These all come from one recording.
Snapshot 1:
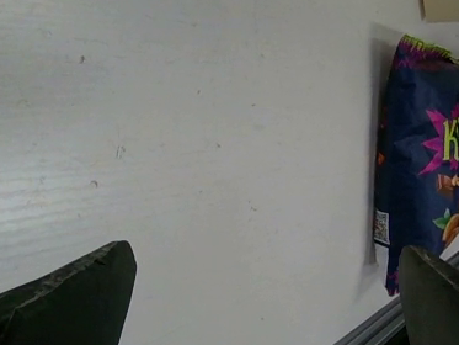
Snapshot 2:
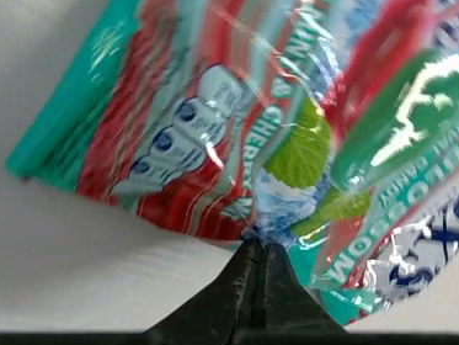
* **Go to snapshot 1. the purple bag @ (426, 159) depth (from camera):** 16.3 in
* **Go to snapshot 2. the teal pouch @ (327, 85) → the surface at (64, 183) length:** 2.6 in
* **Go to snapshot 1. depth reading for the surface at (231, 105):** 11.5 in
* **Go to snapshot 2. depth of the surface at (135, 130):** 4.4 in
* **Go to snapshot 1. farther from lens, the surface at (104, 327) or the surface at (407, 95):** The surface at (407, 95)
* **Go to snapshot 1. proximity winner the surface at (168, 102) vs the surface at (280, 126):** The surface at (168, 102)
